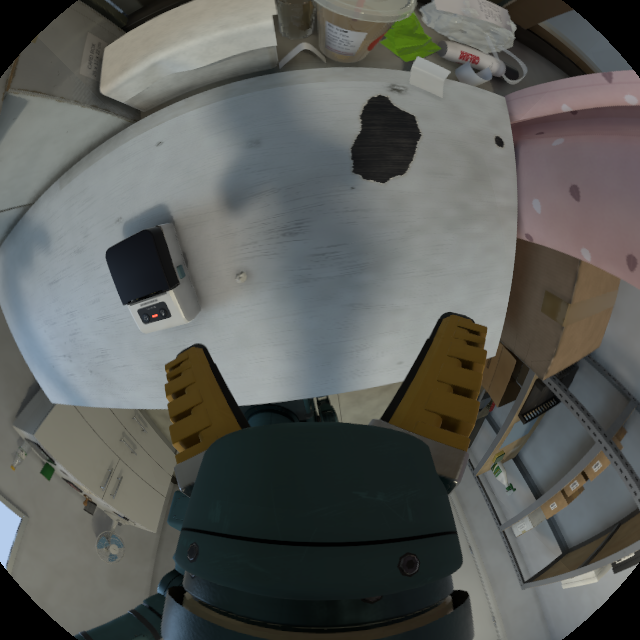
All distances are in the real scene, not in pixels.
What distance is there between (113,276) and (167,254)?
0.260 feet

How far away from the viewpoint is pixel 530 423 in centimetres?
93.8

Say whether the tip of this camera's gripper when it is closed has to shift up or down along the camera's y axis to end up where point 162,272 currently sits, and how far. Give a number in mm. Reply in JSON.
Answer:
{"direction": "up", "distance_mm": 67}

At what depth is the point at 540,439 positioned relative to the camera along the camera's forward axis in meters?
0.952

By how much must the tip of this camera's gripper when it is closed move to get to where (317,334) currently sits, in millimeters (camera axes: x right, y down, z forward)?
(-4, 3, 213)

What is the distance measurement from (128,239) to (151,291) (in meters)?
0.065

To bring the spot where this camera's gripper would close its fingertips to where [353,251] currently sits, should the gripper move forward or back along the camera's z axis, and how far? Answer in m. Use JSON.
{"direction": "forward", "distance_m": 0.165}

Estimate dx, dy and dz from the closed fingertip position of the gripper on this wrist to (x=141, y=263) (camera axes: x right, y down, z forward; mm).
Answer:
(-195, -78, 91)

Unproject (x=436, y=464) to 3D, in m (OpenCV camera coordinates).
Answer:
(0.026, 0.033, 0.044)

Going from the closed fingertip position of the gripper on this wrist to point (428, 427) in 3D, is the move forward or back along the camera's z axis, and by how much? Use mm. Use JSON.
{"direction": "back", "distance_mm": 63}

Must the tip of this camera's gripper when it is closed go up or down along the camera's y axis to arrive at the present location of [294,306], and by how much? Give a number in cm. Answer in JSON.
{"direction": "up", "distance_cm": 3.4}

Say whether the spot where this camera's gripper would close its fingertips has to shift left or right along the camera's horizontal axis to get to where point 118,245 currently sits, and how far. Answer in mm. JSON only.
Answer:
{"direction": "left", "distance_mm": 225}

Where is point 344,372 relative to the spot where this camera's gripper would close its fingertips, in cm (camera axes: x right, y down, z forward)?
(3.7, 6.4, 24.7)

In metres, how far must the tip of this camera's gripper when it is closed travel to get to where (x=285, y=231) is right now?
0.194

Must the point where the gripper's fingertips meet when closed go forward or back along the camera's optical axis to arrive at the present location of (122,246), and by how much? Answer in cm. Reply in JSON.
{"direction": "forward", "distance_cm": 7.9}

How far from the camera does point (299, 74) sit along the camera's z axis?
0.175 metres

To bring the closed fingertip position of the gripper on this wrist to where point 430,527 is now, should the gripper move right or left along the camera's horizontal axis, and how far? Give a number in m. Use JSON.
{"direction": "right", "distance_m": 0.018}

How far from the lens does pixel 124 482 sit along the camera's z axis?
905 mm

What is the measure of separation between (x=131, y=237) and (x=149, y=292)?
66 millimetres

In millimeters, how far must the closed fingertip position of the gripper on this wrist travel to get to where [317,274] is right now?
189
